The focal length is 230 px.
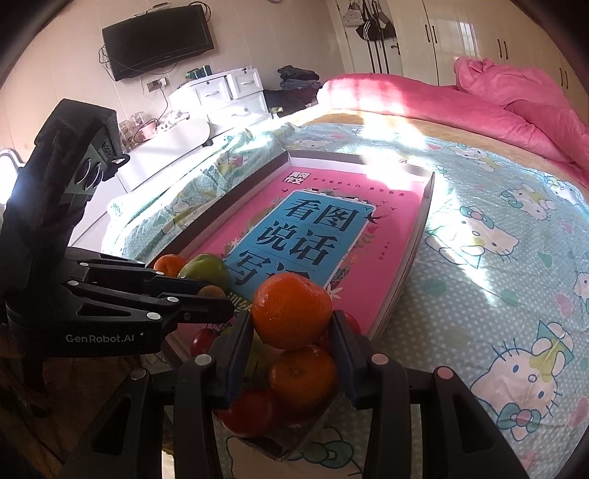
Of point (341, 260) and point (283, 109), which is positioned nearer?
point (341, 260)

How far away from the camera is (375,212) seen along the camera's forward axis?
0.223 m

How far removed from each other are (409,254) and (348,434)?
0.140 m

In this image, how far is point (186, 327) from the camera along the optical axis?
181mm

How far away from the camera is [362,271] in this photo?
17.7 centimetres

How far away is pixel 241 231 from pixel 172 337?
0.137 m

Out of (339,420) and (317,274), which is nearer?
(339,420)

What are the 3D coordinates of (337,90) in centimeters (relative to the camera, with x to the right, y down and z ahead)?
(16.2, -60.3, 64.2)

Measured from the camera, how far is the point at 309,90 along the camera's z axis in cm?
160.7

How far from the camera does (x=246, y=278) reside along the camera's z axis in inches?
7.89

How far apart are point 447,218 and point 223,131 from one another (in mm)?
1350

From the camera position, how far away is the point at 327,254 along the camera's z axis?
198 millimetres

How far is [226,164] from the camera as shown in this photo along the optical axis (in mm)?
412

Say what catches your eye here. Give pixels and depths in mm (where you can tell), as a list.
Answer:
- pink quilt (489, 107)
- wall television (158, 38)
- orange (291, 311): 100 mm

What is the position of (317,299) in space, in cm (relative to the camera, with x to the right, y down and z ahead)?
(1.2, 2.0, 10.5)

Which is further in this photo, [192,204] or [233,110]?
[233,110]

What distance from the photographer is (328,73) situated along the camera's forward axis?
213.8 cm

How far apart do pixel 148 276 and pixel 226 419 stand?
0.110 metres
